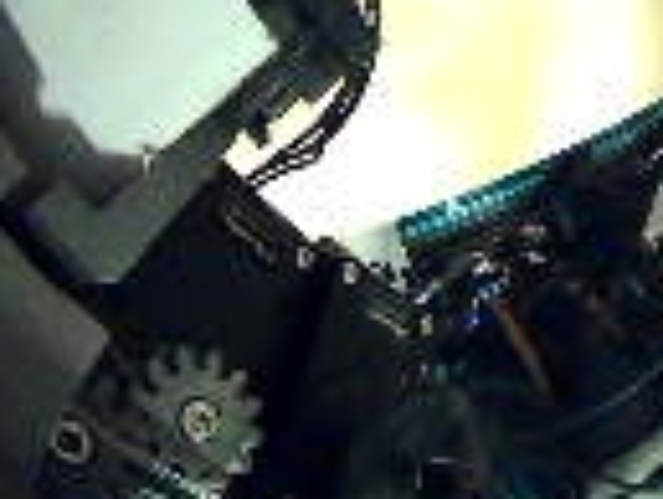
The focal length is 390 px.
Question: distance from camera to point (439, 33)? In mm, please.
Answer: 134 mm.

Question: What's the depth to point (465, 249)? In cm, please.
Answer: 37.7 cm.

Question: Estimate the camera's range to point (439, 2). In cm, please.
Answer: 12.2 cm.

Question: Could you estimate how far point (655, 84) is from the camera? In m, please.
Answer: 0.188 m.

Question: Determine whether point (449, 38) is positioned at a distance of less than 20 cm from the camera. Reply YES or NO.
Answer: YES.

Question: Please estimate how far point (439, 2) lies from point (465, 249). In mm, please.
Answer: 284 mm.

